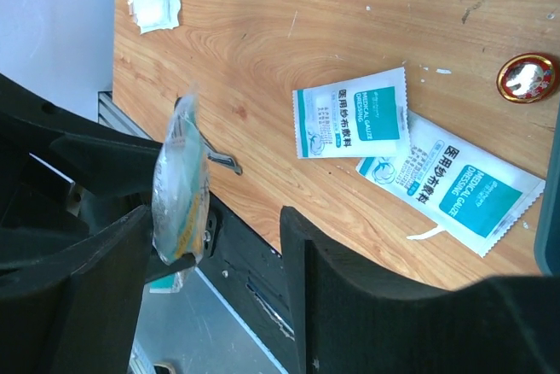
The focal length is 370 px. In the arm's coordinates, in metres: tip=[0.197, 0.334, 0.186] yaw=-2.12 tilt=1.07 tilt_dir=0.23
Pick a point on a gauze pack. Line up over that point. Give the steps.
Gauze pack: pixel (473, 192)
Where the gripper would land: (215, 215)
Gap right in the picture ≈ 0.037 m
Gap up in the picture ≈ -0.009 m, ignoring height (the point only appears above the landing spot because of the viewpoint)
Picture right, in the arm's axes = (cos(yaw), sin(yaw)) = (cos(-2.12), sin(-2.12)) = (-0.522, -0.853)
Picture up, in the arm's axes = (-sin(yaw), cos(yaw)) = (0.853, -0.522)
Move = gap right * picture right + gap up * picture up = 0.037 * (-0.522, -0.853) + (-0.009) * (0.853, -0.522) = (-0.027, -0.027) m
New position = tip + move = (0.197, 0.334) + (-0.027, -0.027) = (0.170, 0.307) m
Distance to move = sqrt((-0.027)^2 + (-0.027)^2) = 0.038 m
Lined up before the move (within 0.02 m)? 0.038 >= 0.02, so no
